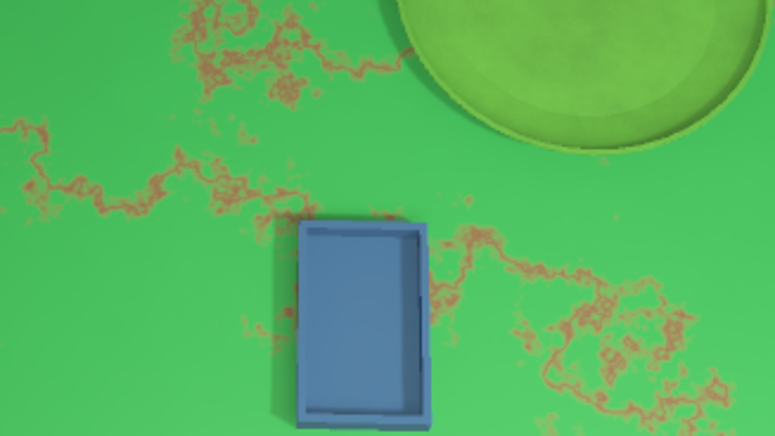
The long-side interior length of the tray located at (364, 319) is 114 mm.
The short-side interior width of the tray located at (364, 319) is 69 mm.
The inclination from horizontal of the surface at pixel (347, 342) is 0 degrees.
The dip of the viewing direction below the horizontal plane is 71 degrees.
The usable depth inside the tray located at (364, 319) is 16 mm.
